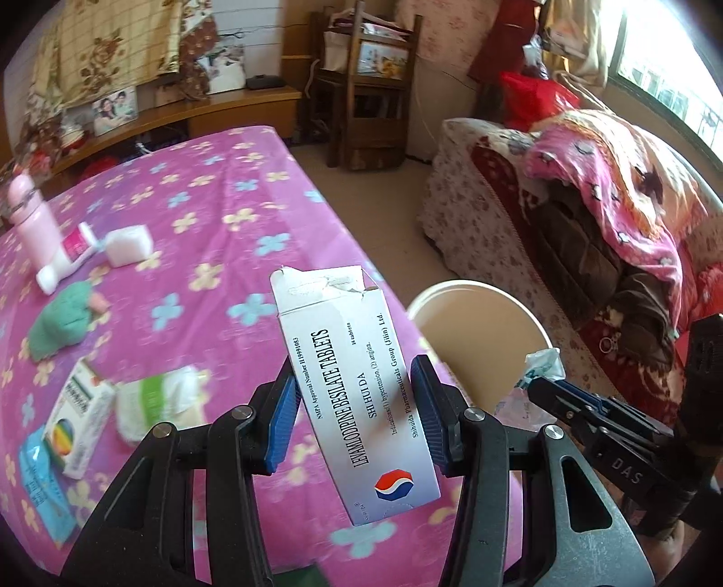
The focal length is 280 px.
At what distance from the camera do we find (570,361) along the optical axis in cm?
53.5

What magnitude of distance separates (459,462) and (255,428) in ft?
0.20

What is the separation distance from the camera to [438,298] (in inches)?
16.74

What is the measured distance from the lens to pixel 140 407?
153 mm

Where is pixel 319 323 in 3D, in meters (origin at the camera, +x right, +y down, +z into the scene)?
(-0.015, 0.011, 0.105)

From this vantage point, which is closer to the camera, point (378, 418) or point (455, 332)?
point (378, 418)

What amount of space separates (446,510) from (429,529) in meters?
0.02

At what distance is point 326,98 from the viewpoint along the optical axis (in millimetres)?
1297

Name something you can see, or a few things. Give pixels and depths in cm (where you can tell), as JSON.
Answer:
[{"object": "green cloth", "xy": [59, 325]}, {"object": "colourful box", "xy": [77, 425]}, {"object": "white block", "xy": [129, 244], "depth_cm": 24.3}, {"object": "sofa", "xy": [482, 203], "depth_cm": 70.4}, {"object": "white tablet box", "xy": [348, 384], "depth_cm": 10.5}, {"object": "white tube", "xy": [68, 258]}]

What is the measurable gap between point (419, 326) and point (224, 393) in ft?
1.12

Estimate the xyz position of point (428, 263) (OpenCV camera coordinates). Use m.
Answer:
(0.255, -0.118, 0.986)

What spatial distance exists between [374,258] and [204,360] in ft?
2.64

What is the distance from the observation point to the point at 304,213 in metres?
0.35

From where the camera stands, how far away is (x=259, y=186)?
1.269 feet

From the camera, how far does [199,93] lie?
93.5 centimetres

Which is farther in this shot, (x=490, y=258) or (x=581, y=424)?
(x=490, y=258)

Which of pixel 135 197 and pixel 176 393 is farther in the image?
pixel 135 197

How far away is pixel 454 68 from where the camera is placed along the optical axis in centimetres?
106.7
